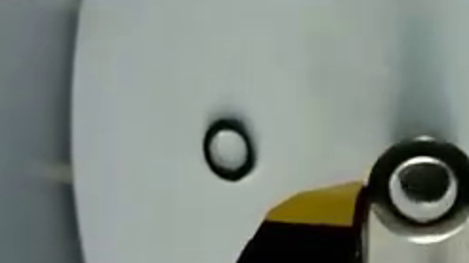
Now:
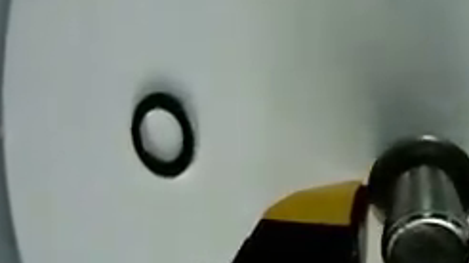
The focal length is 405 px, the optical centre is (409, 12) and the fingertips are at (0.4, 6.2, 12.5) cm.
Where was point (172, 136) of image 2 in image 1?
[237, 150]
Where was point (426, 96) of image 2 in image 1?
[427, 107]
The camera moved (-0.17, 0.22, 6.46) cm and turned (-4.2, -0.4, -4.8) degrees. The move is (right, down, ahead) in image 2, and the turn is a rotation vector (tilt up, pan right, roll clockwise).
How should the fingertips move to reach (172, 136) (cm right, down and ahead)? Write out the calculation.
Match in image 1: (237, 150)
Lens distortion: too large to triangulate
Depth by eye ~ 13.7 cm
Right of the camera ~ -9.5 cm
Down from the camera ~ 5.0 cm
Offset = (right, down, depth) - fingertips = (-9.5, 5.0, 13.7) - (0.4, 6.2, 12.5) = (-9.9, -1.2, 1.2) cm
Between the fingers? no
